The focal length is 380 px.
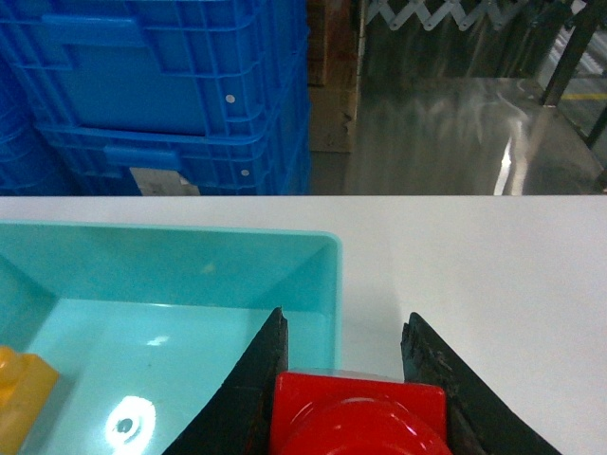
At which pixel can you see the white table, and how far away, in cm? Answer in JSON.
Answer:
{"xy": [493, 275], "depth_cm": 38.6}

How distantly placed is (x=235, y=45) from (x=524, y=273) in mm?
380

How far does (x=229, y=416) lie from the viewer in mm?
64

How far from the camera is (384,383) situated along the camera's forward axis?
0.239 feet

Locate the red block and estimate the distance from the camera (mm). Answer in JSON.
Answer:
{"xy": [356, 417], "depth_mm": 63}

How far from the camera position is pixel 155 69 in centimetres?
42.0

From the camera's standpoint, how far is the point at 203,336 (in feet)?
1.11

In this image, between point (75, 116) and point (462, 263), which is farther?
point (75, 116)

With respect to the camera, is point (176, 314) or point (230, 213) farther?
point (230, 213)

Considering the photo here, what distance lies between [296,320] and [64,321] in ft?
0.70

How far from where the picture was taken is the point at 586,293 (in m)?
0.37

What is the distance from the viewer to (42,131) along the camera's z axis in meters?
0.51

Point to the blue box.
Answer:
(191, 232)

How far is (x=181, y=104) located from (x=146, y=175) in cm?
14.3

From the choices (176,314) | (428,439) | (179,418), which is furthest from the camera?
(176,314)

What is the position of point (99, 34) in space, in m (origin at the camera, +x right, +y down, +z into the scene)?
(-0.213, -0.206, 0.383)

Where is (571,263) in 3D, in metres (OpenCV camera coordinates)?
(0.275, 0.028, 0.396)

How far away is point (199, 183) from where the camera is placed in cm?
53.4

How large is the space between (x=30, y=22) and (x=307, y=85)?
58.2 cm

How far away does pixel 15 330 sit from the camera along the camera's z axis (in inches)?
13.62
